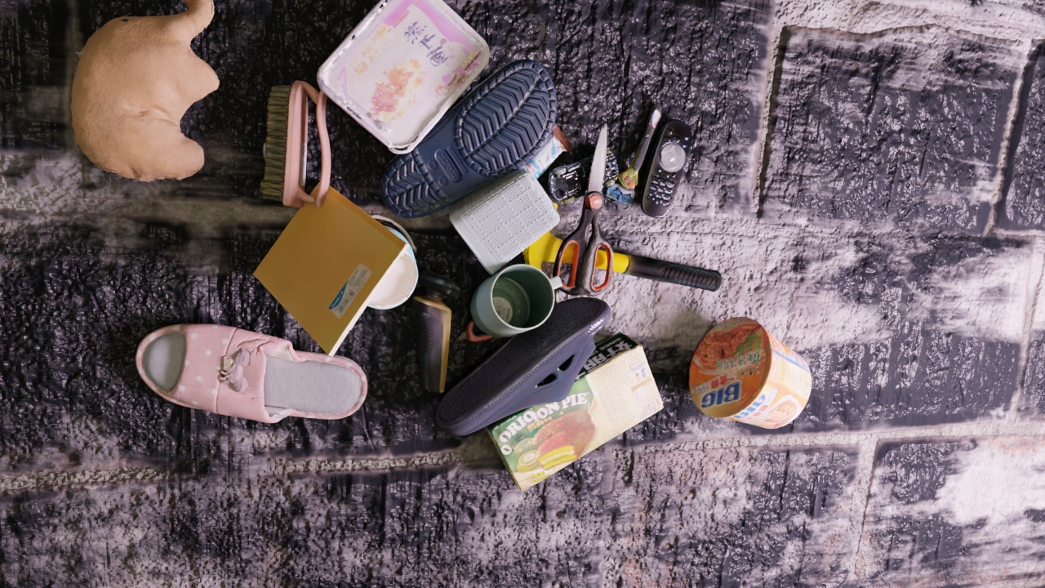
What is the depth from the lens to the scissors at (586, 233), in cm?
98.1
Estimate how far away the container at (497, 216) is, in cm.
93.7
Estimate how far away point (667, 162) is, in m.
1.02
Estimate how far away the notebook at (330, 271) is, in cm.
85.0
